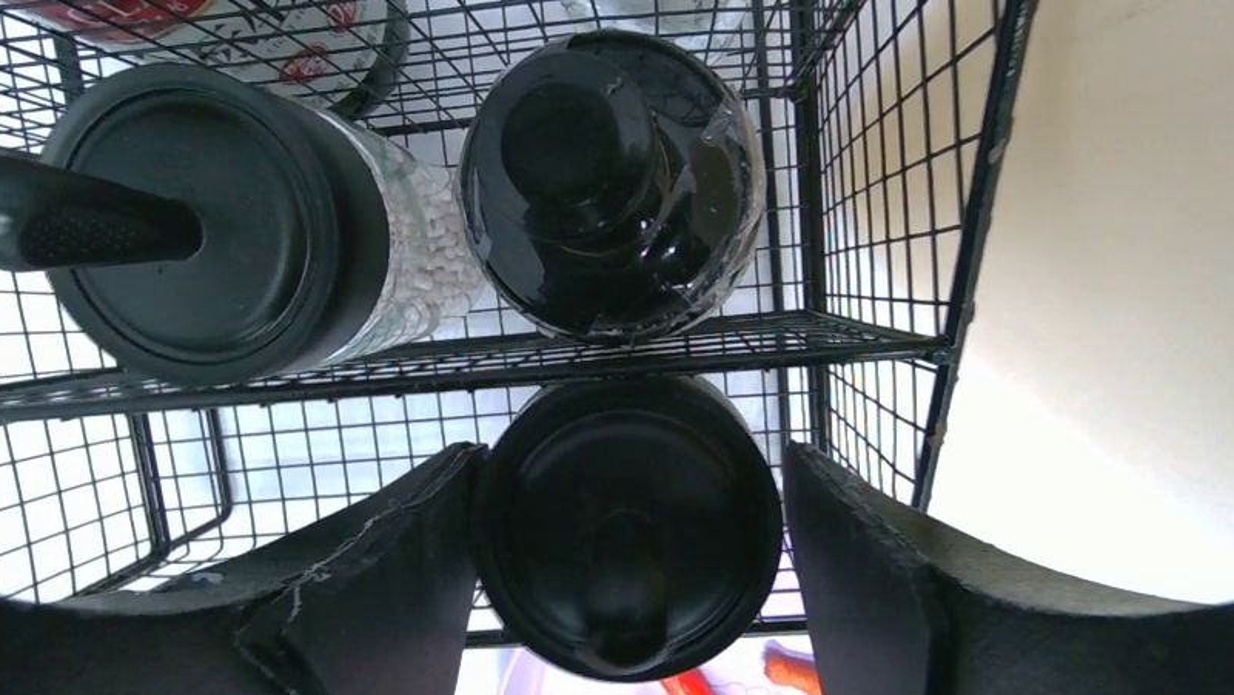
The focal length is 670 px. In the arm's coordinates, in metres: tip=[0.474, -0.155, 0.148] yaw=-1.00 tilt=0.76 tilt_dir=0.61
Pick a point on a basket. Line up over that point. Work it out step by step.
Basket: pixel (151, 476)
Where the gripper would land: (637, 458)
Gap right in the picture ≈ -0.197 m
Gap up in the picture ≈ -0.034 m
Picture right, in the arm's axes = (cos(yaw), sin(yaw)) = (cos(-1.00), sin(-1.00)) = (0.540, -0.841)
Picture up, in the arm's axes = (-sin(yaw), cos(yaw)) = (0.841, 0.540)
Move = gap right · picture right + gap up · picture up = -0.197 · (0.540, -0.841) + (-0.034) · (0.841, 0.540) = (-0.135, 0.147) m
Target = tip + move = (0.474, -0.155) + (-0.135, 0.147) = (0.339, -0.008) m
Distance to move = √((-0.135)² + 0.147²) = 0.200 m
Lined up to begin with (within 0.02 m)? 0.200 ≥ 0.02, so no
